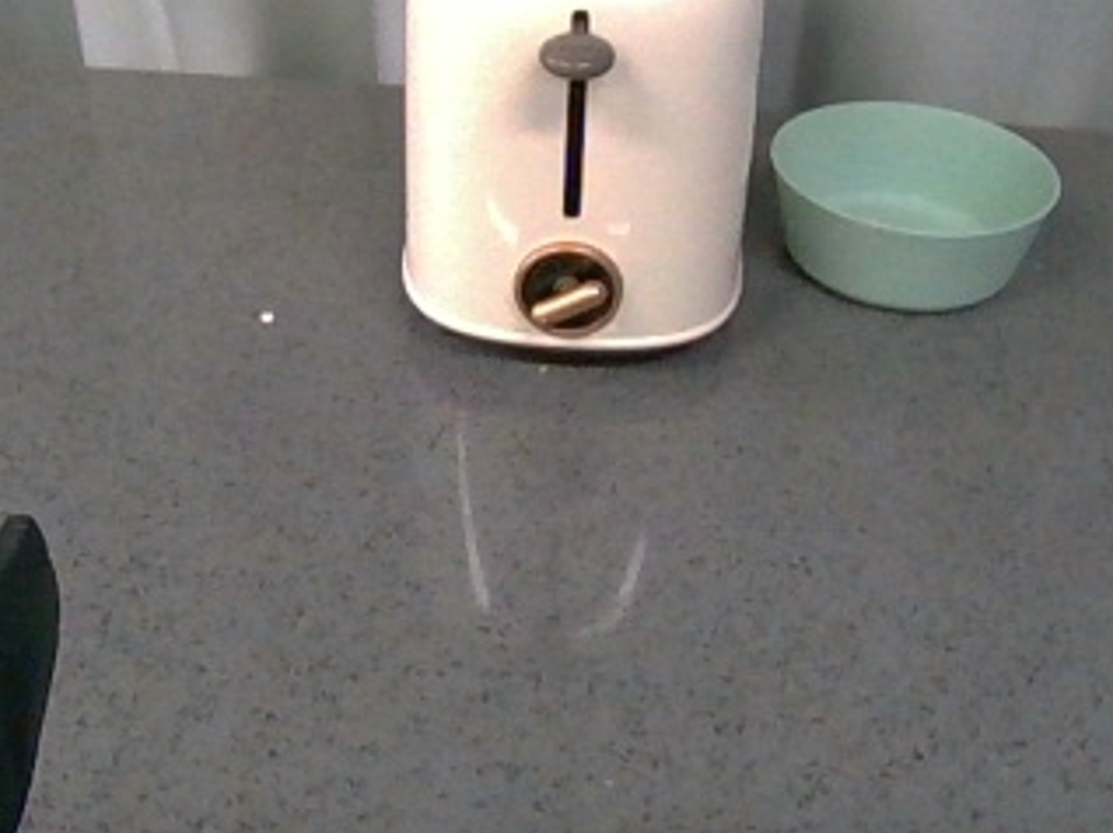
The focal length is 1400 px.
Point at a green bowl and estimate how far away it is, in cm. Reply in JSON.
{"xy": [883, 176], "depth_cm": 65.0}
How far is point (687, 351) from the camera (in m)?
0.554
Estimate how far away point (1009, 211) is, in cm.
60.3
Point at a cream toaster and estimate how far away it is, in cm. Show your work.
Location: (582, 50)
Edge pixels: (406, 77), (753, 82)
Apparent size = √((753 - 406)² + (82 - 77)²) = 347 px
True size ≈ 12.1 cm
Depth = focal length · true size / apparent size = 1400 · 12.1 / 347 = 48.8 cm
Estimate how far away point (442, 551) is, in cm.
45.5
